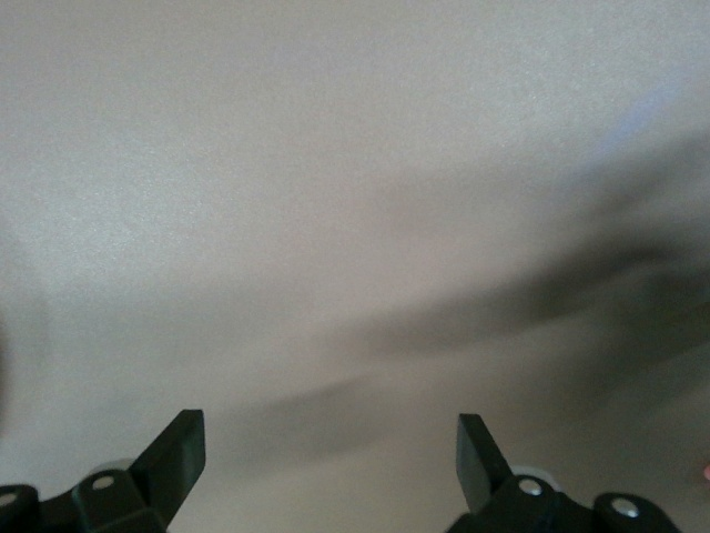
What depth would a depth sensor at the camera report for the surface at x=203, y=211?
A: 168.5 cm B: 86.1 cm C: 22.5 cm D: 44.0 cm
C
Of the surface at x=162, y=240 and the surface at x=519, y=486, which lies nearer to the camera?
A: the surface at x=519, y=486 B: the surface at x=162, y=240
A
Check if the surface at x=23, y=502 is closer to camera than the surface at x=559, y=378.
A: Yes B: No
A
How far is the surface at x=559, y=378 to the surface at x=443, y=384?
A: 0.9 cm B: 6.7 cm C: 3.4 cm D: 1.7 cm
B
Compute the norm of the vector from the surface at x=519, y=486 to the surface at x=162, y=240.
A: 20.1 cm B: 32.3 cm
A
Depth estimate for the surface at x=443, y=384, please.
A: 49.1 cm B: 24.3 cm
B
